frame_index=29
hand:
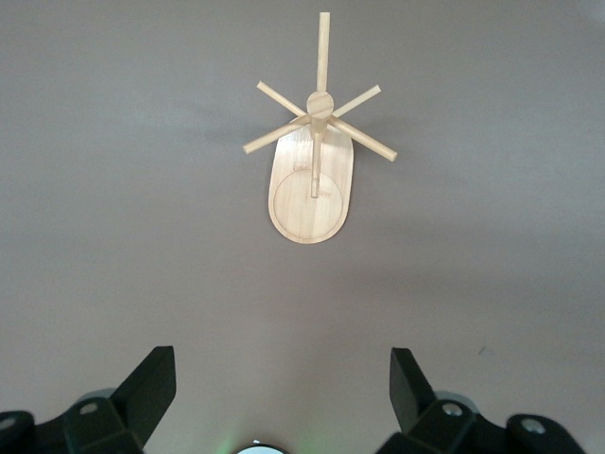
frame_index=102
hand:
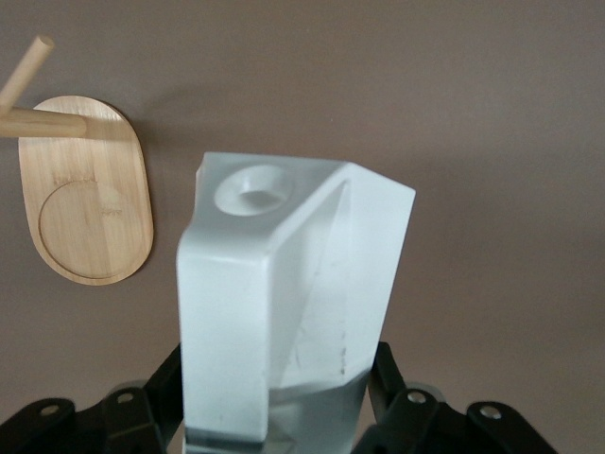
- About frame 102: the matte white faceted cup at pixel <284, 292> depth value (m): 0.093
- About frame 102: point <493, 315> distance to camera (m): 0.520
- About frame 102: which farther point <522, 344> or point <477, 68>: point <522, 344>
